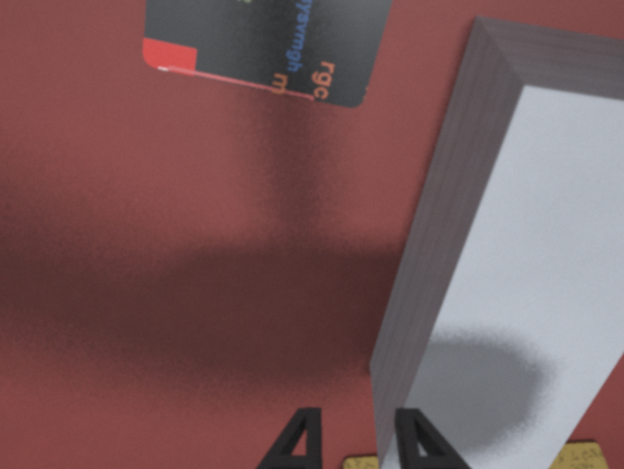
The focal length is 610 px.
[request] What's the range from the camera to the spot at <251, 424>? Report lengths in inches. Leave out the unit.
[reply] 9.0
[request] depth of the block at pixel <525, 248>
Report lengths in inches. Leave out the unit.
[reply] 5.0
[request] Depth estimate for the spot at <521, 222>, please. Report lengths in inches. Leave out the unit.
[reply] 4.8
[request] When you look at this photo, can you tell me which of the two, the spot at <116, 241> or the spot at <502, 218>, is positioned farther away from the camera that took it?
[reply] spot at <116, 241>
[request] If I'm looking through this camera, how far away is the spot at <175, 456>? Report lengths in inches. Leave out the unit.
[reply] 9.4
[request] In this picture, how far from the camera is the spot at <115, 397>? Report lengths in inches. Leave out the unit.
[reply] 8.6
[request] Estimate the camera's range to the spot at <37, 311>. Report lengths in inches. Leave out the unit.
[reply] 7.7
